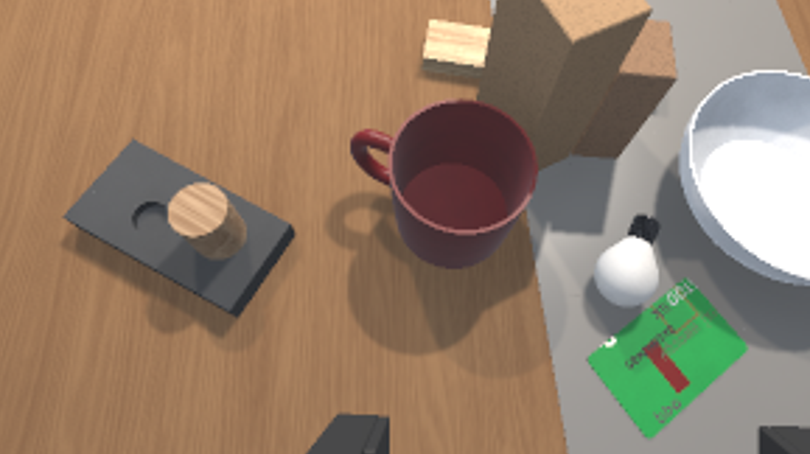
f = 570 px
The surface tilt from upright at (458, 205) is 90 deg.
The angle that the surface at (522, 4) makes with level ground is 89 deg.
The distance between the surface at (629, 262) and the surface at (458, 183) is 11.5 centimetres.
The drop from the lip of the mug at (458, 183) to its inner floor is 6.9 centimetres.
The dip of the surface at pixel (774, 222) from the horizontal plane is 0 deg.
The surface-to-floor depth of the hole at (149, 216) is 0.7 centimetres.
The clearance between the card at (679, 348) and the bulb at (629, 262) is 1.1 centimetres.
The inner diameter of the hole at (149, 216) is 1.9 centimetres.
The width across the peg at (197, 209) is 2.9 centimetres.
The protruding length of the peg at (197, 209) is 4.0 centimetres.
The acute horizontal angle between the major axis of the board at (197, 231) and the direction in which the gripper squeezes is 26 deg.
